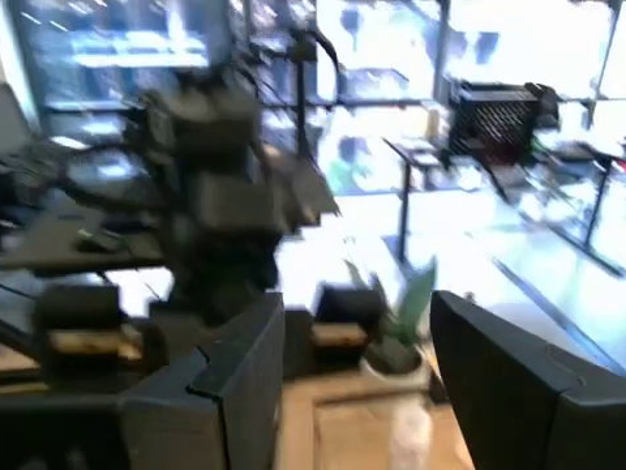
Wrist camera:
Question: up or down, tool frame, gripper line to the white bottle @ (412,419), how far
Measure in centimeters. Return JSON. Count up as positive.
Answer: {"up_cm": -22.1}

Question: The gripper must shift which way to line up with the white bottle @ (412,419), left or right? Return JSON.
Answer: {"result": "right"}

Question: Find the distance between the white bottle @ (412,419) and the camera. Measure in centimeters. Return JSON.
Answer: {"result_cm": 36.4}

